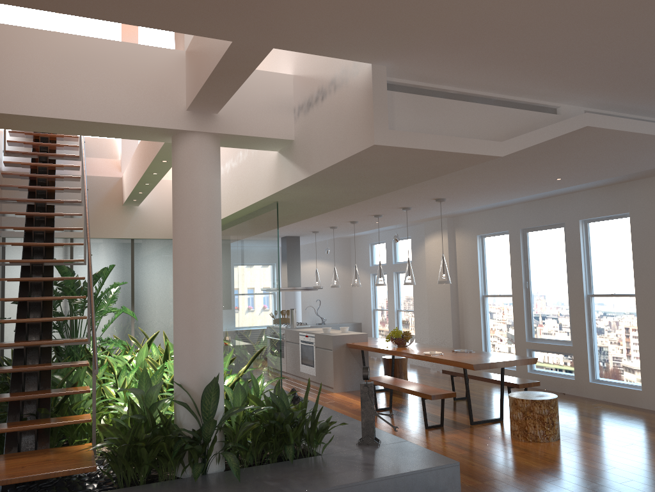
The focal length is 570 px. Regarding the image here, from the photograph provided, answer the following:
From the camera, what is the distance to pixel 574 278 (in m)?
7.63

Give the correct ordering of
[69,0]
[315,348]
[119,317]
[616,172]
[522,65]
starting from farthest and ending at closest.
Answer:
[315,348]
[119,317]
[616,172]
[522,65]
[69,0]

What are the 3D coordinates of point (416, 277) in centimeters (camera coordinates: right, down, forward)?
(173, 61, 1100)

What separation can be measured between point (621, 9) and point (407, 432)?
4.57 metres

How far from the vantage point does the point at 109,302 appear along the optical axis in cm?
678

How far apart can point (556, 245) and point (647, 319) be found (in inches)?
66.1

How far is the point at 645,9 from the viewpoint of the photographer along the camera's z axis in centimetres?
252

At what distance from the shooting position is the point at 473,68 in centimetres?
314

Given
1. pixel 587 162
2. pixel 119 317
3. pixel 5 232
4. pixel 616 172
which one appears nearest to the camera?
pixel 587 162

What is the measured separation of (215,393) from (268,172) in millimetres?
1821

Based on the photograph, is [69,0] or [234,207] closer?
[69,0]

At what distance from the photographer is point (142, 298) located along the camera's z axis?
7.70 meters

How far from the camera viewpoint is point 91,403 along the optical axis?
4310mm

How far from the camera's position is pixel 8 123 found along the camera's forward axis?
347cm

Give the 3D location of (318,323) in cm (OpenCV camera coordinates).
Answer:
(-20, 177, 1300)

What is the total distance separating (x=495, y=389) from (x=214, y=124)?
6.17m

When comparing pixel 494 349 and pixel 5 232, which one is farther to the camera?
pixel 494 349

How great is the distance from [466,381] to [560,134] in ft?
11.0

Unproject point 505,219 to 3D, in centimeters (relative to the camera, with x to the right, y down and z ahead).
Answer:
(277, -41, 881)

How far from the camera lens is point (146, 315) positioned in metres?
7.70

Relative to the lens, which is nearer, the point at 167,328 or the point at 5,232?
the point at 5,232

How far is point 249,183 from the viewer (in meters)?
4.99

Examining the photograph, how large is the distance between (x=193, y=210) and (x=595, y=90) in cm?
267
